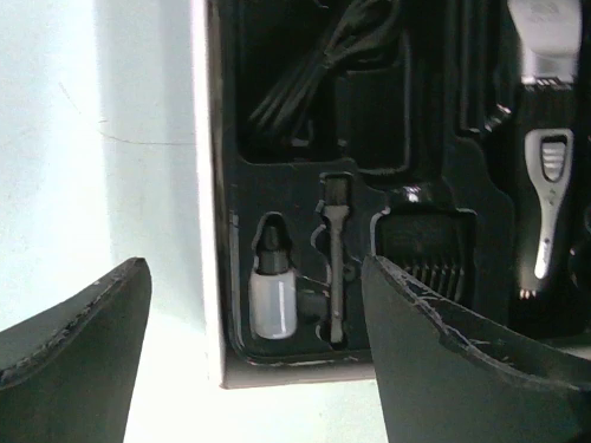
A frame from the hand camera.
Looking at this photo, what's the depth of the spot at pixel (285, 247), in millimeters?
240 millimeters
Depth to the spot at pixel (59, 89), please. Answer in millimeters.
260 millimeters
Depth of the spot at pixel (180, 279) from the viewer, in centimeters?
28.6 centimeters
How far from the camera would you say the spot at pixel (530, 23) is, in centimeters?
25.1 centimeters
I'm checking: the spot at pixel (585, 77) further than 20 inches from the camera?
No
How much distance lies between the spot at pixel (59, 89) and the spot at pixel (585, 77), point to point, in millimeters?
268 millimeters
